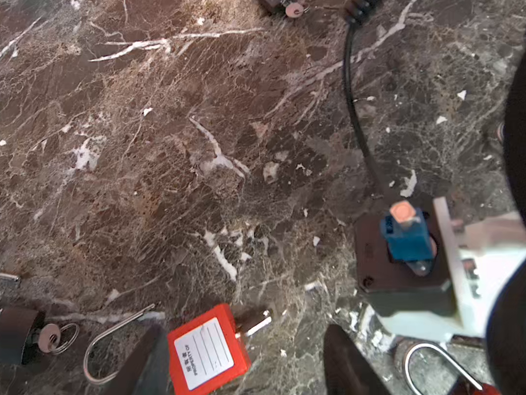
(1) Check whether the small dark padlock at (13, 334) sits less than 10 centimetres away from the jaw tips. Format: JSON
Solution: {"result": false}
